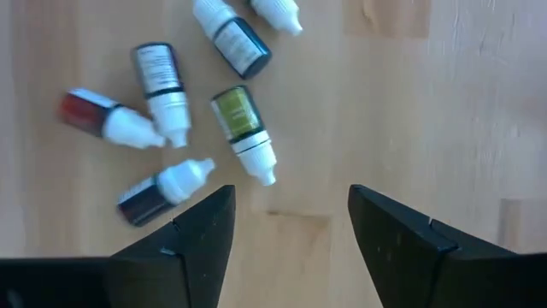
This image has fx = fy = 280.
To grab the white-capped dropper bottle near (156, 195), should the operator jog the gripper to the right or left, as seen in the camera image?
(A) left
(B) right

(A) left

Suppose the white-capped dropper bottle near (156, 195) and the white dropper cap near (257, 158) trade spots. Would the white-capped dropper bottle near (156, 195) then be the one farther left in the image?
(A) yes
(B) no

(B) no

